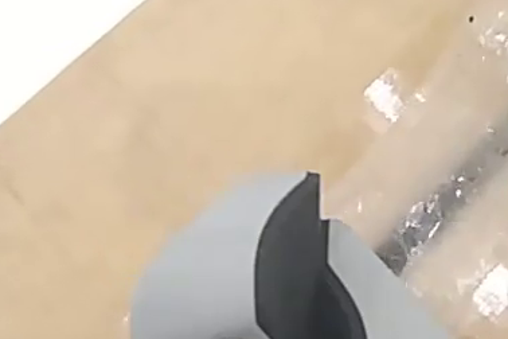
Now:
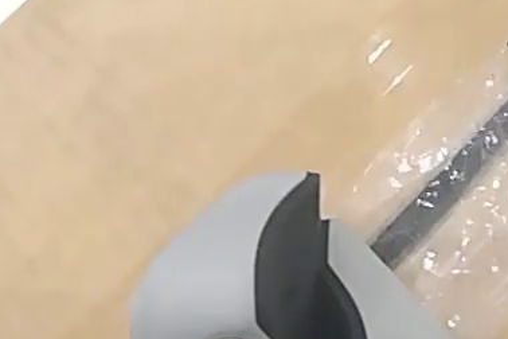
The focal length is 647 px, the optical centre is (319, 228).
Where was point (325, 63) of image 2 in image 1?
[341, 104]
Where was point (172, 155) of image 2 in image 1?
[209, 180]
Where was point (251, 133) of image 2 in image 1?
[277, 162]
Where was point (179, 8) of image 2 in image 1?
[216, 56]
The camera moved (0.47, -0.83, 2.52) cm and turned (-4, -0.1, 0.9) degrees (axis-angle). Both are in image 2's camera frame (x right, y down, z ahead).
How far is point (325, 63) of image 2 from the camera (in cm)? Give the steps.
Same point in image 1: (341, 104)
Lens distortion: small
Corrected for the turn = (341, 104) rotated by (4, 0.1, -0.9) degrees = (340, 56)
Parallax in x = 340 - 325 = 15 px
Pixels from centre = 340 - 319 = 21 px
Depth = (focal length * move right - pixels from centre * move ahead) / parallax = (647 * 0.47 - 21 * 2.52) / 15 = (304.09 - 52.92) / 15 = 251.17 / 15 = 16.7 cm
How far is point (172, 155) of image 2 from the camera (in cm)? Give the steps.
Same point in image 1: (209, 180)
Lens distortion: small
Corrected for the turn = (209, 180) rotated by (4, 0.1, -0.9) degrees = (208, 136)
Parallax in x = 208 - 172 = 36 px
Pixels from centre = 208 - 319 = -111 px
Depth = (focal length * move right - pixels from centre * move ahead) / parallax = (647 * 0.47 - (-111) * 2.52) / 36 = (304.09 - (-279.72)) / 36 = 583.81 / 36 = 16.2 cm
